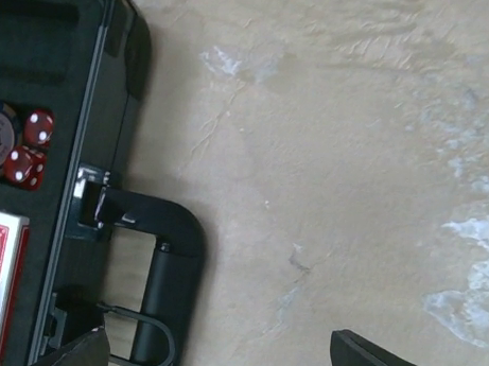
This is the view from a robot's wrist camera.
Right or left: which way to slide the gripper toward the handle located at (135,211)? Left.
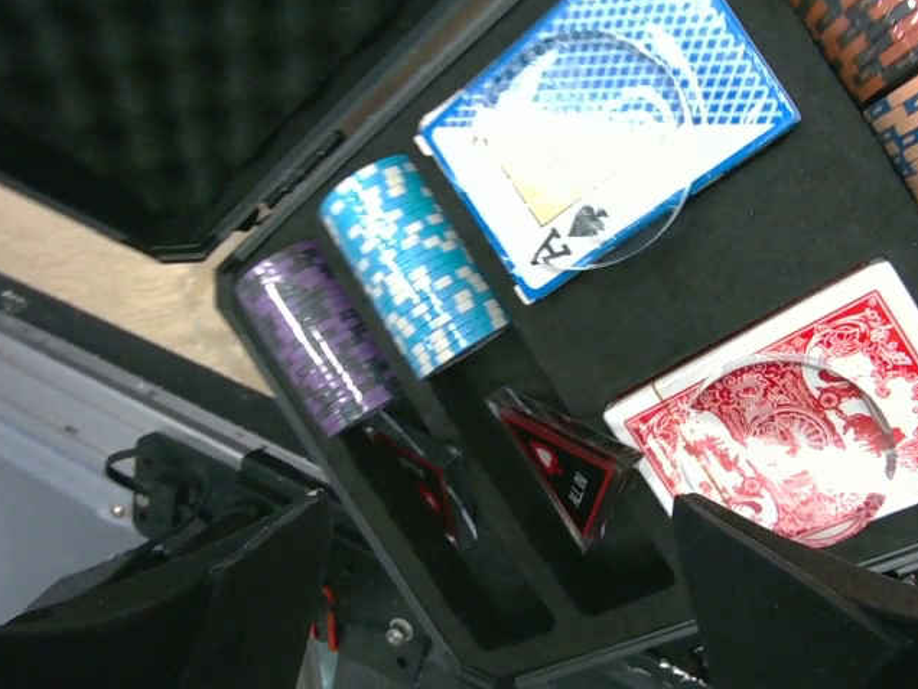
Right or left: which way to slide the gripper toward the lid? Left.
